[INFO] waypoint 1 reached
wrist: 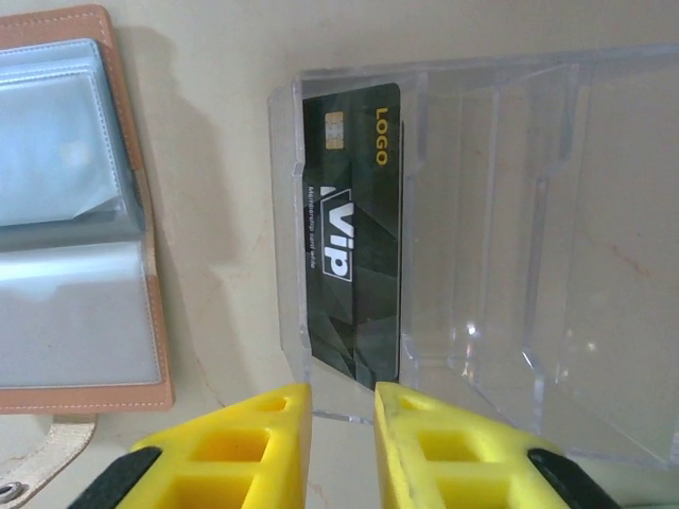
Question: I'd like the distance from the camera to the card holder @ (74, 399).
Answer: It's about 0.183 m away.

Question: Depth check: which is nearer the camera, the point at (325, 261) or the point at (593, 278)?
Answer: The point at (325, 261), I think.

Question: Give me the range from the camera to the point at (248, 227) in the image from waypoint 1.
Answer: Somewhere near 0.166 m.

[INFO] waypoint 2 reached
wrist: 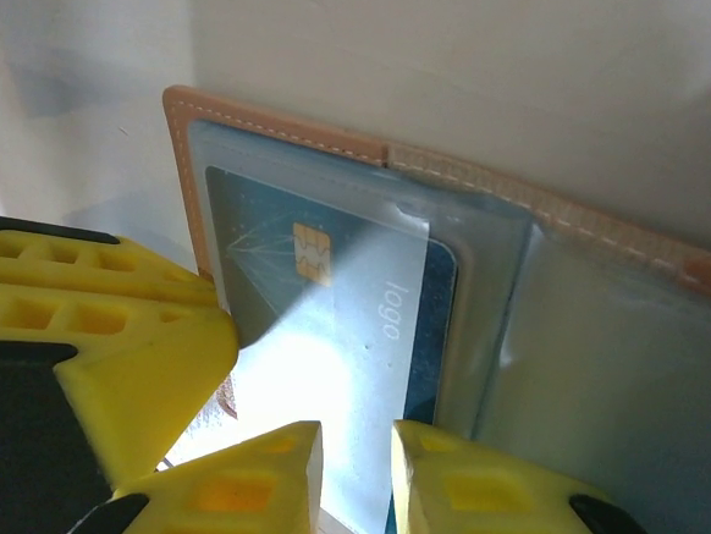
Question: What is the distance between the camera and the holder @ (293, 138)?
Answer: That's 0.088 m.

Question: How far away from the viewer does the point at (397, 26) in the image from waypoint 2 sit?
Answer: The point at (397, 26) in the image from waypoint 2 sits about 0.068 m away.

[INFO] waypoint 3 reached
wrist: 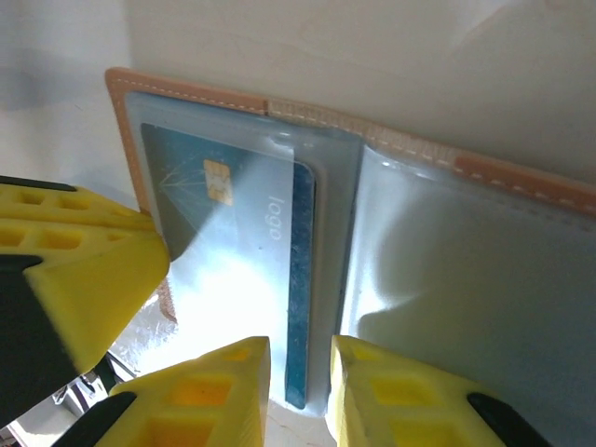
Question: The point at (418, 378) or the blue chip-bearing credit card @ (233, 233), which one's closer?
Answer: That's the point at (418, 378).

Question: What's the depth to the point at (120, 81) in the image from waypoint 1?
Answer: 0.154 m from the camera.

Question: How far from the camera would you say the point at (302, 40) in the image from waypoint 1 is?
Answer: The camera is 0.147 m from the point at (302, 40) in the image from waypoint 1.

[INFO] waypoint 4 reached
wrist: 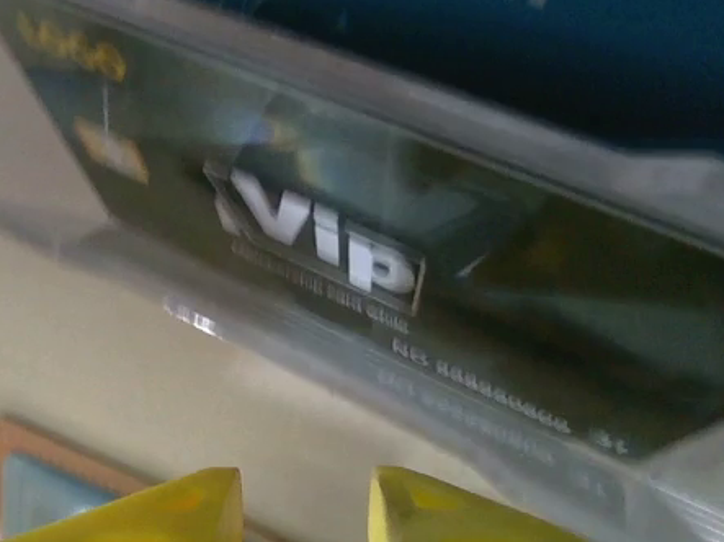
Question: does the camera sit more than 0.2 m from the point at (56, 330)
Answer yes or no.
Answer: No

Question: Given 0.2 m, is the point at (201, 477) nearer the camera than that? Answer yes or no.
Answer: Yes

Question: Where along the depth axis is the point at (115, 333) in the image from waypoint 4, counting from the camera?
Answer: Somewhere near 0.129 m.

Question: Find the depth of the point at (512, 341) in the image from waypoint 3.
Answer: About 0.069 m.

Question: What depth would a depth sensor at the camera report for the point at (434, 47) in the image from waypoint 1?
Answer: 0.143 m from the camera.

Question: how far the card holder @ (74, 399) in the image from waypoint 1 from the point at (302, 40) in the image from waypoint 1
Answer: Straight line: 0.178 m.

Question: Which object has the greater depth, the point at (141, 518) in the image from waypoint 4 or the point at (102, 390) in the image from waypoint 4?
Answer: My answer is the point at (102, 390) in the image from waypoint 4.

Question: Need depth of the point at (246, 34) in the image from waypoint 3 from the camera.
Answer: Somewhere near 0.080 m.

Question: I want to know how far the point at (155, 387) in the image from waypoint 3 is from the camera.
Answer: Its depth is about 0.065 m.

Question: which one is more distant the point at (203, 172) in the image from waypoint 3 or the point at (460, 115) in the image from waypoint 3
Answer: Probably the point at (203, 172) in the image from waypoint 3.

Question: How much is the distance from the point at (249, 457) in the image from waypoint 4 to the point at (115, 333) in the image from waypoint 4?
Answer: The distance is about 0.038 m.

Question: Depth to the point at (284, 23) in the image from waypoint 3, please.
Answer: 0.073 m, roughly.

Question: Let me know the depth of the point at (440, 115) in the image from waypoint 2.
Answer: It's about 0.069 m away.

